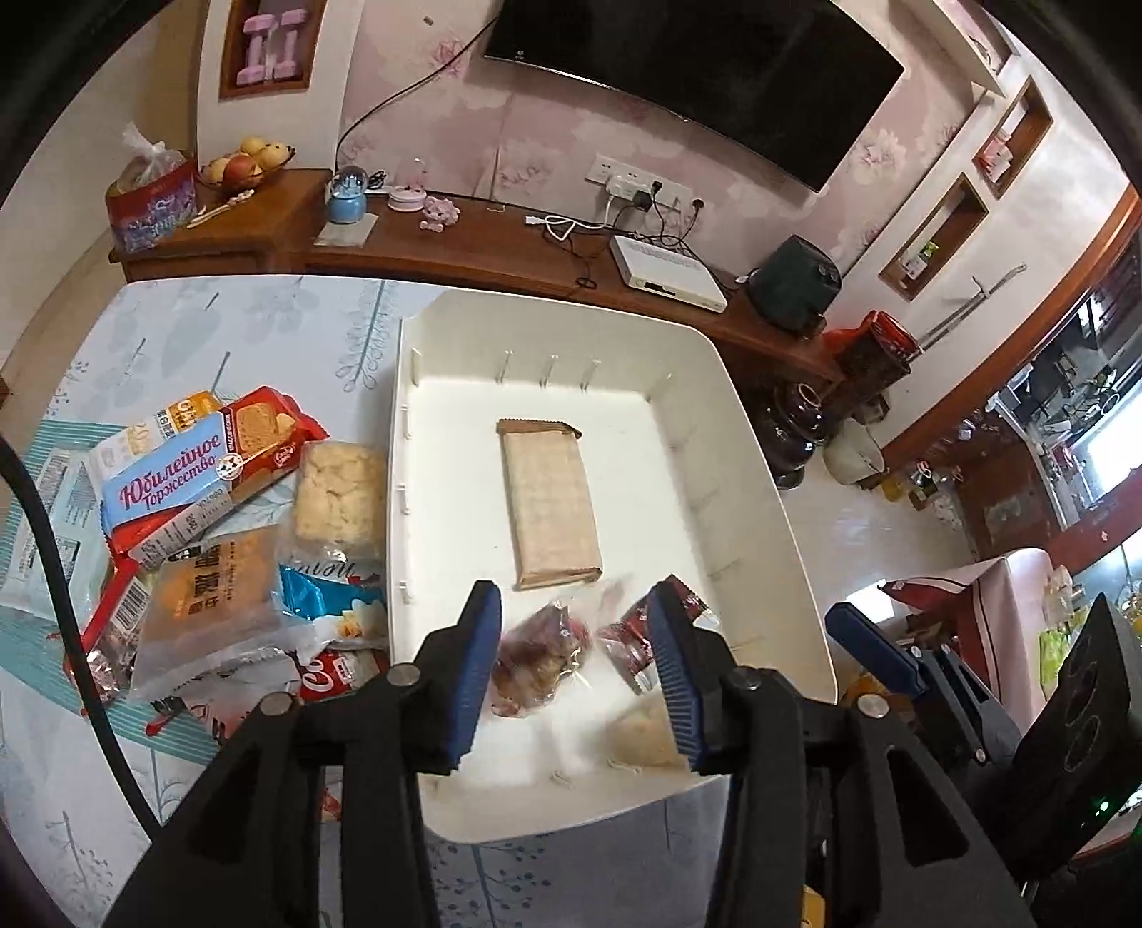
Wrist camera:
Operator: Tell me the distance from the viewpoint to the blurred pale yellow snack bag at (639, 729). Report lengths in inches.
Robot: 9.2 in
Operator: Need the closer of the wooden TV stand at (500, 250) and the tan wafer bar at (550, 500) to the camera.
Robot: The tan wafer bar
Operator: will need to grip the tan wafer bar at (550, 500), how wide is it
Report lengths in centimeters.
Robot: 5.7 cm
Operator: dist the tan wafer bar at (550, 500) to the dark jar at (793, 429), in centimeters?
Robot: 117.2 cm
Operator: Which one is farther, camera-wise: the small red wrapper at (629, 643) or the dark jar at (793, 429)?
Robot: The dark jar
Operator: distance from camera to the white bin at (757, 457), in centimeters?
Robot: 28.9 cm
